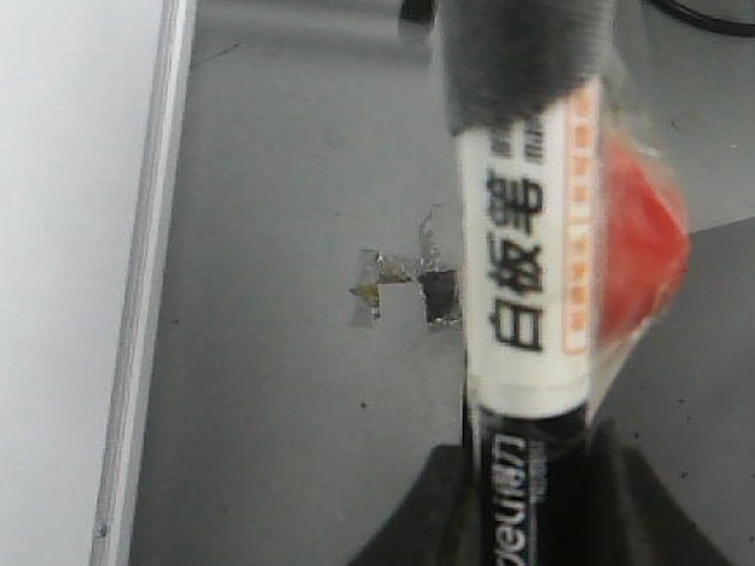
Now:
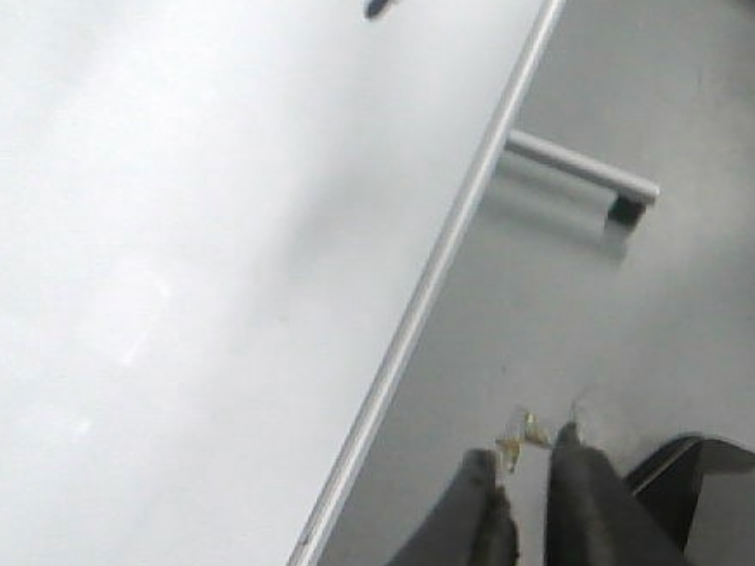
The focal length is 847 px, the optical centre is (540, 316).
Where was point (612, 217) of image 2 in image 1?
[404, 17]
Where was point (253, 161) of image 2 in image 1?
out of view
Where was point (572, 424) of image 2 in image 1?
[434, 255]
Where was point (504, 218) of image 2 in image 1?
[283, 49]
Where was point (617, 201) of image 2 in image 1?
out of view
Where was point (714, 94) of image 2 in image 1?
out of view
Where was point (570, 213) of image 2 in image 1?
[357, 22]
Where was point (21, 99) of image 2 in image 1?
out of view
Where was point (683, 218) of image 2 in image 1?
out of view
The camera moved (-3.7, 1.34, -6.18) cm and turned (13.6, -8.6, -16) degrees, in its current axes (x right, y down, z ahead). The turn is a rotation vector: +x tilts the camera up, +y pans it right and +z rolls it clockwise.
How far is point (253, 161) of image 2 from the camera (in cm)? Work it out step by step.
Same point in image 1: out of view, so can't triangulate
Estimated depth ≈ 34.9 cm
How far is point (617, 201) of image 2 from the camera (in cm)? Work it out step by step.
Same point in image 1: out of view, so can't triangulate
Estimated depth ≈ 138.7 cm
